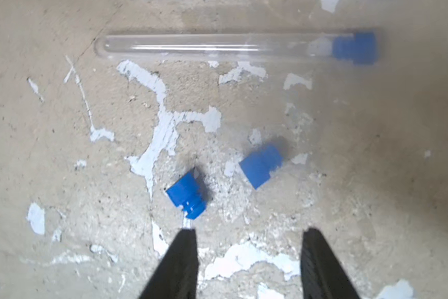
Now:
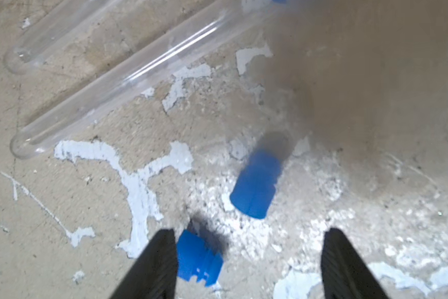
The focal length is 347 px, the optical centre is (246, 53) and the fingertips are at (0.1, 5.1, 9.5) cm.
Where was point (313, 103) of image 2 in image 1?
[321, 135]
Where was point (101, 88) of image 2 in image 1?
[181, 42]
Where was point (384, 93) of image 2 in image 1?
[370, 153]
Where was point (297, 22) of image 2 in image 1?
[338, 78]
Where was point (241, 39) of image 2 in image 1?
[296, 66]
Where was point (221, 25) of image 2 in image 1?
[288, 50]
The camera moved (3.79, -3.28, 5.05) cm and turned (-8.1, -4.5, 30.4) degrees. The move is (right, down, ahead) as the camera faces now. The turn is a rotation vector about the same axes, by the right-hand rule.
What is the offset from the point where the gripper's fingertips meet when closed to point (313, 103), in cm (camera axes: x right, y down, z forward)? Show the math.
Match in image 1: (321, 135)
Lens distortion: small
Without the rotation = (321, 135) rotated by (8.1, 4.5, -30.4) degrees = (367, 32)
Parallax in y = 32 − 103 = -71 px
Pixels from centre = 32 − 53 = -21 px
Depth = (focal length × move down − pixels from centre × move ahead) / parallax = (347 × (-3.28) − (-21) × 5.05) / (-71) = (-1138.16 − (-106.05)) / (-71) = -1032.11 / (-71) = 14.5 cm
Right of the camera = (x − centre x) × depth / focal length = (313 − 246) × 14.5 / 347 = 2.8 cm
Down from the camera = (y − centre y) × depth / focal length = (103 − 53) × 14.5 / 347 = 2.1 cm
From the fingertips = (right, down, depth) − fingertips = (2.8, 2.1, 14.5) − (0.1, 5.1, 9.5) = (2.7, -3.0, 5.0) cm
Between the fingers? no
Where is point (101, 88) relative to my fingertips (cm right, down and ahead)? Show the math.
Match in image 1: (181, 42)
Lens distortion: small
Without the rotation = (181, 42) rotated by (8.1, 4.5, -30.4) degrees = (198, 23)
Parallax in x = 198 − 101 = 97 px
Pixels from centre = 198 − 246 = -48 px
Depth = (focal length × move right − pixels from centre × move ahead) / parallax = (347 × 3.79 − (-48) × 5.05) / 97 = (1315.13 − (-242.4)) / 97 = 1557.53 / 97 = 16.1 cm
Right of the camera = (x − centre x) × depth / focal length = (101 − 246) × 16.1 / 347 = -6.7 cm
Down from the camera = (y − centre y) × depth / focal length = (88 − 53) × 16.1 / 347 = 1.6 cm
From the fingertips = (right, down, depth) − fingertips = (-6.7, 1.6, 16.1) − (0.1, 5.1, 9.5) = (-6.8, -3.5, 6.6) cm
Between the fingers? no
